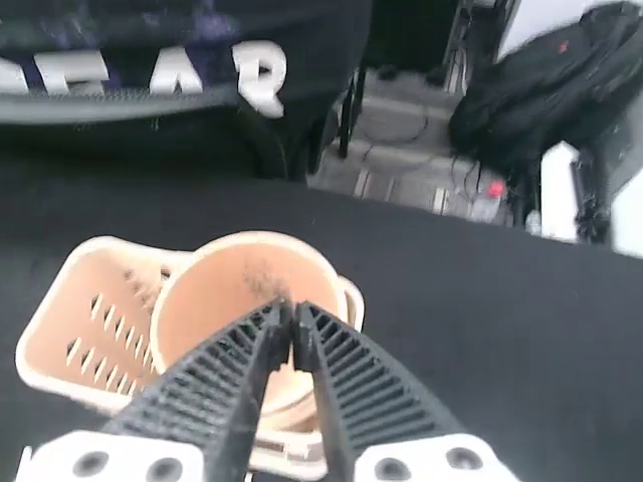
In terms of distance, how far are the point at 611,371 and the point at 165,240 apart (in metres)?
0.375

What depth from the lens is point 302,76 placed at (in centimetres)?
44.3

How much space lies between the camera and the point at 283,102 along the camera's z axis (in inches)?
17.73

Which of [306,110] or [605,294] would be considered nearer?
[605,294]

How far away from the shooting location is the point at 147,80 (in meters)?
0.407

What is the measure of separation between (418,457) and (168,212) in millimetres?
390

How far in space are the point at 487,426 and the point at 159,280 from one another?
0.805ft

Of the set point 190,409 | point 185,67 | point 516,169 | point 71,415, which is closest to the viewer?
point 190,409

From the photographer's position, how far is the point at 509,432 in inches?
12.65

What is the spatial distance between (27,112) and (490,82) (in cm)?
76.4

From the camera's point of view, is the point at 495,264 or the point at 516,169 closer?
the point at 495,264

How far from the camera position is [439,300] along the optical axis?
371 millimetres

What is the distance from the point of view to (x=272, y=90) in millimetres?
437

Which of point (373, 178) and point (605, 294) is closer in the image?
point (605, 294)

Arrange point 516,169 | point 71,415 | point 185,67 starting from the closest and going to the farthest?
point 71,415 < point 185,67 < point 516,169

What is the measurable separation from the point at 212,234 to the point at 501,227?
0.844ft

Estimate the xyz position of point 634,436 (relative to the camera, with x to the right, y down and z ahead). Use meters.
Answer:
(0.222, 0.141, 0.316)

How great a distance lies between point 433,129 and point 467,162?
4.78 inches

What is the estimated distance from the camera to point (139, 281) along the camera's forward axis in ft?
0.861

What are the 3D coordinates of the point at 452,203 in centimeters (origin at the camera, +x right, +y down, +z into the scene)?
(28.5, -6.6, 95.3)

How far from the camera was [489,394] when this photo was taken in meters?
0.334

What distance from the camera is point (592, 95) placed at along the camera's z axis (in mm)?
729

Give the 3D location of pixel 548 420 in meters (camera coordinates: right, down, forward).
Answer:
(0.164, 0.131, 0.324)
